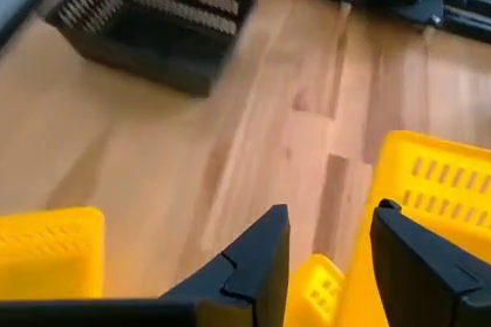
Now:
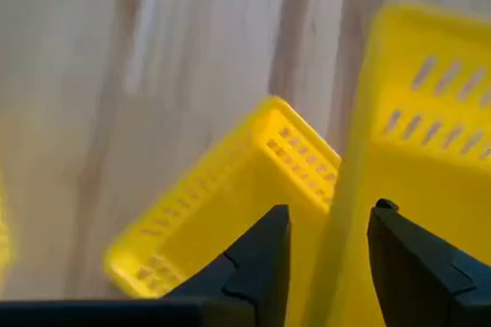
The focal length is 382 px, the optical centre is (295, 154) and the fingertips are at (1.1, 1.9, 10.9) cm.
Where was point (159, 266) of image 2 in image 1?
out of view
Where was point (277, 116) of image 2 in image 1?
[320, 270]
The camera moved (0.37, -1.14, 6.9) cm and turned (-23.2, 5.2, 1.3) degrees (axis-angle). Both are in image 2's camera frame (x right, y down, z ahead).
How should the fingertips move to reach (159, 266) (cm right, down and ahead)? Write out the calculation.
Same point in image 1: out of view, so can't triangulate
Estimated depth ≈ 20.9 cm
Right of the camera = (x − centre x) × depth / focal length = (159 − 295) × 20.9 / 382 = -7.4 cm
Down from the camera = (y − centre y) × depth / focal length = (266 − 154) × 20.9 / 382 = 6.1 cm
Offset = (right, down, depth) − fingertips = (-7.4, 6.1, 20.9) − (1.1, 1.9, 10.9) = (-8.5, 4.2, 10.0) cm
Between the fingers? no
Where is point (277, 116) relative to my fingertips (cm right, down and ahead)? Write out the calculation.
Same point in image 1: (320, 270)
Lens distortion: small
With the camera's turn undone = (320, 270) rotated by (23.2, -5.2, -1.3) degrees = (285, 111)
Parallax in x = 285 − 277 = 8 px, too small to triangulate
Estimated depth ≈ 20.0 cm
Right of the camera = (x − centre x) × depth / focal length = (277 − 295) × 20.0 / 382 = -0.9 cm
Down from the camera = (y − centre y) × depth / focal length = (116 − 154) × 20.0 / 382 = -2.0 cm
Offset = (right, down, depth) − fingertips = (-0.9, -2.0, 20.0) − (1.1, 1.9, 10.9) = (-2.0, -3.9, 9.1) cm
Between the fingers? no
